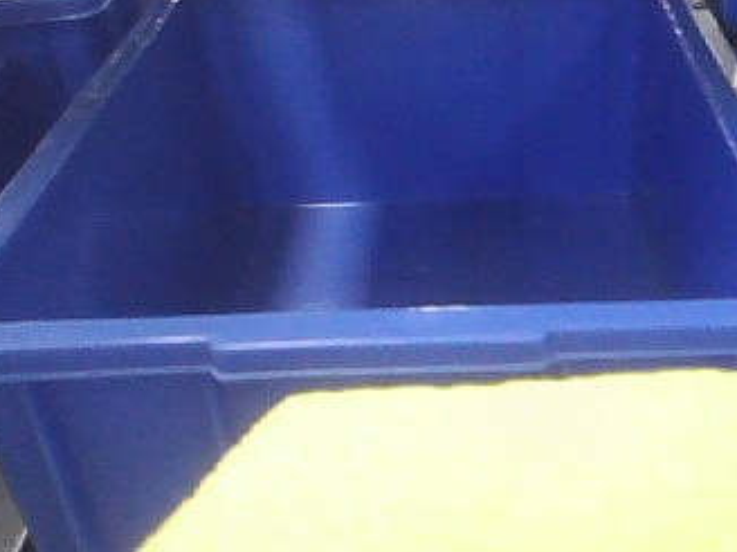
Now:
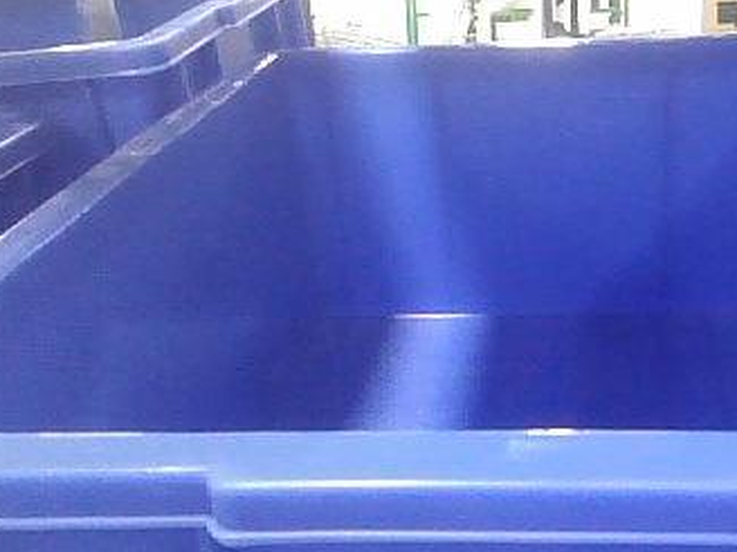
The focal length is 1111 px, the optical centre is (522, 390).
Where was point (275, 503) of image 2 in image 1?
[250, 356]
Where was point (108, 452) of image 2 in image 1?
[146, 329]
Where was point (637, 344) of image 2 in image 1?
[496, 226]
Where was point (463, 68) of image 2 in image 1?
[345, 0]
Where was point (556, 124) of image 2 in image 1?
[424, 45]
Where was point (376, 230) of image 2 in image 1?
[278, 134]
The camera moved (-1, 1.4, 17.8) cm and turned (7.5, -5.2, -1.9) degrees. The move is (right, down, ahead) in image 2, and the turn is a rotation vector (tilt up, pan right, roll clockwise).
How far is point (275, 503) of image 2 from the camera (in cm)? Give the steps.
Same point in image 1: (250, 356)
Lens distortion: small
With the camera's turn undone = (250, 356) rotated by (-7.5, 5.2, 1.9) degrees = (353, 494)
Parallax in x = 353 − 275 = 78 px
Pixels from centre = 353 − 522 = -169 px
Depth = (focal length × move right − pixels from centre × move ahead) / parallax = (1111 × (-1) − (-169) × 17.8) / 78 = (-1111 − (-3008.2)) / 78 = 1897.2 / 78 = 24.3 cm
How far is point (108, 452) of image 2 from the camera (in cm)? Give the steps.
Same point in image 1: (146, 329)
Lens distortion: small
With the camera's turn undone = (146, 329) rotated by (-7.5, 5.2, 1.9) degrees = (255, 464)
Parallax in x = 255 − 108 = 147 px
Pixels from centre = 255 − 522 = -267 px
Depth = (focal length × move right − pixels from centre × move ahead) / parallax = (1111 × (-1) − (-267) × 17.8) / 147 = (-1111 − (-4752.6)) / 147 = 3641.6 / 147 = 24.8 cm
